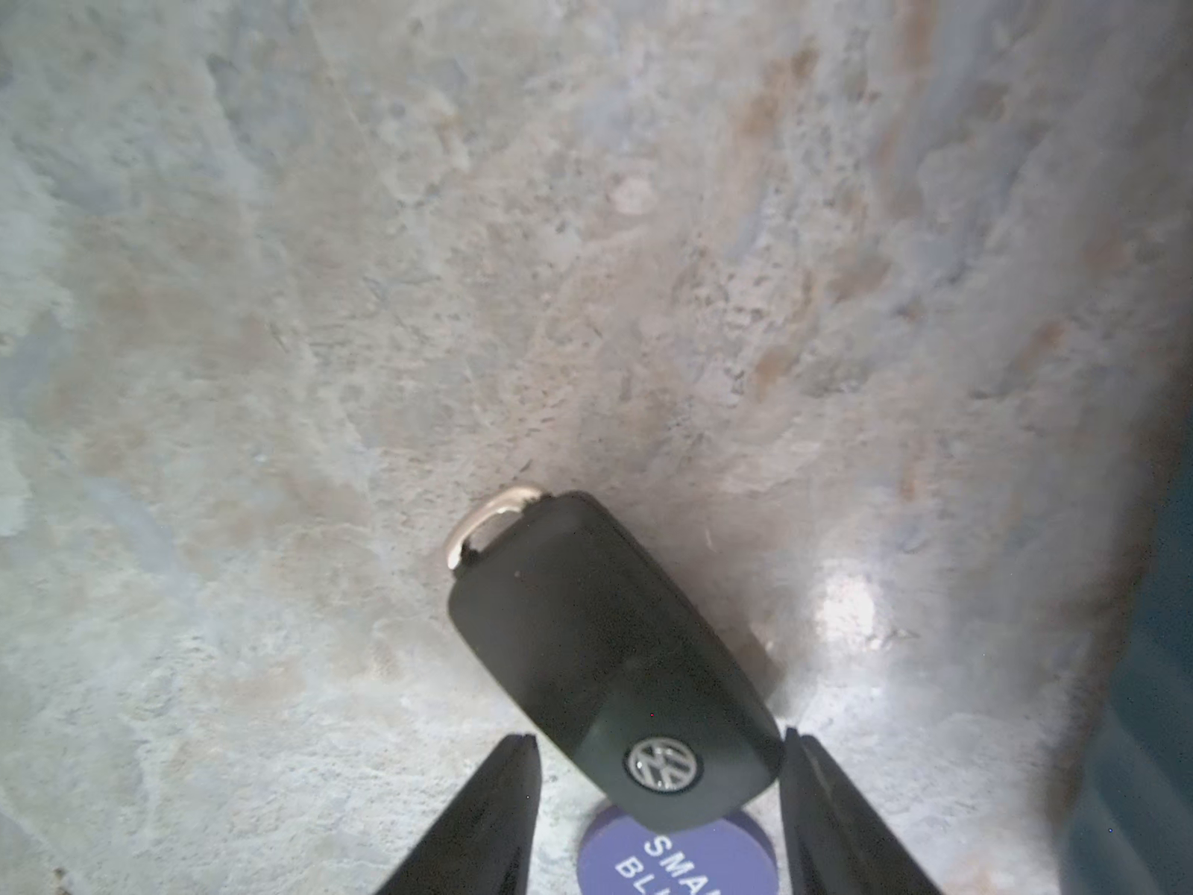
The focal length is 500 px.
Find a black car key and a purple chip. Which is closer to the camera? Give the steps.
Black car key: pixel (569, 610), depth ≈ 8.0 cm
Purple chip: pixel (717, 859), depth ≈ 11.2 cm
Compare the depths: 8.0 < 11.2
Answer: black car key
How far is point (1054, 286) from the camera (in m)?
0.071
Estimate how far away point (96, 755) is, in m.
0.119
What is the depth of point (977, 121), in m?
0.065
